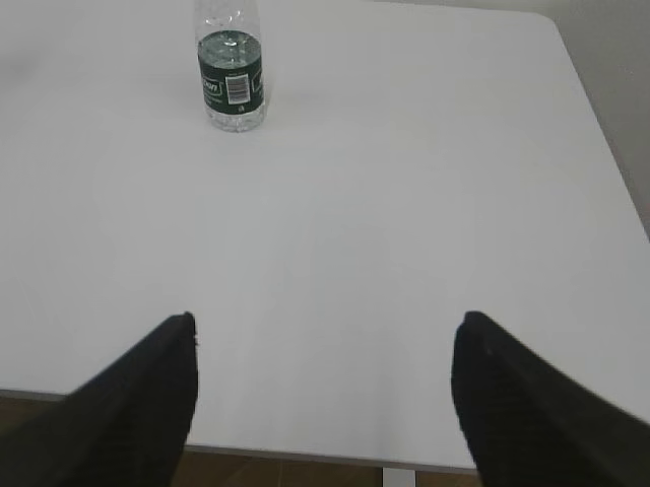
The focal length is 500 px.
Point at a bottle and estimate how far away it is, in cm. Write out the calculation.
Pixel: (231, 69)
Edges: (199, 68), (263, 61)
Size in the image = sqrt((263 - 199)**2 + (68 - 61)**2) = 64 px
Actual size ~ 5.4 cm
Depth = focal length * actual size / size in the image = 500 * 5.4 / 64 = 42.2 cm
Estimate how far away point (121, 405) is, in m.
0.08
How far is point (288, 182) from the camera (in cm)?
43.3
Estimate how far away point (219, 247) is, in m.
0.39
